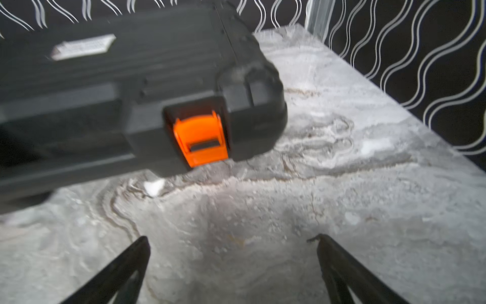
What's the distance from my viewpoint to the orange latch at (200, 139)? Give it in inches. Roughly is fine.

about 5 inches

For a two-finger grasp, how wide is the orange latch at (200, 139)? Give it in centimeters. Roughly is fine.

about 4 centimeters

